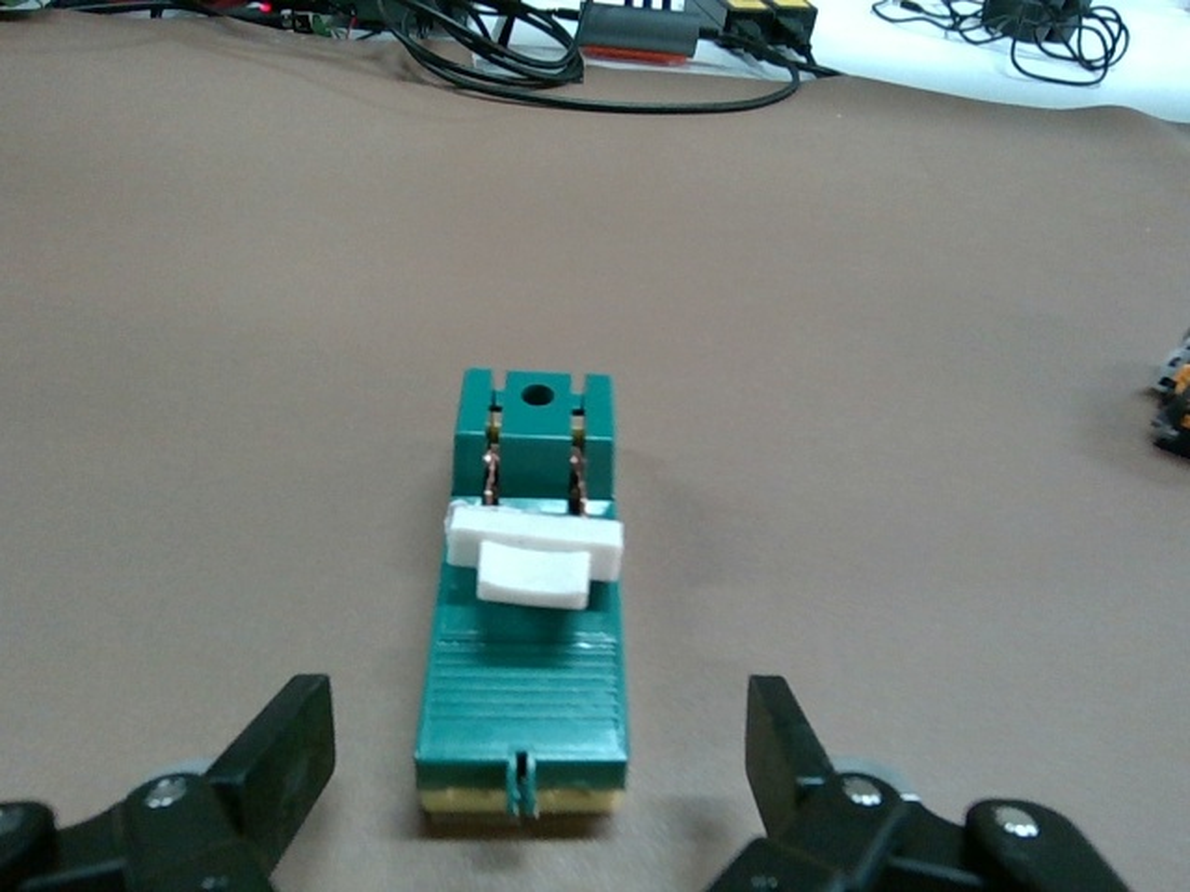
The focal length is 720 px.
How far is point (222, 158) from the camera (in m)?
0.373
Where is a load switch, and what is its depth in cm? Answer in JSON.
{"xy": [530, 642], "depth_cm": 16.0}
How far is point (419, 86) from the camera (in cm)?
46.8
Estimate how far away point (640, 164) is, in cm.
41.2
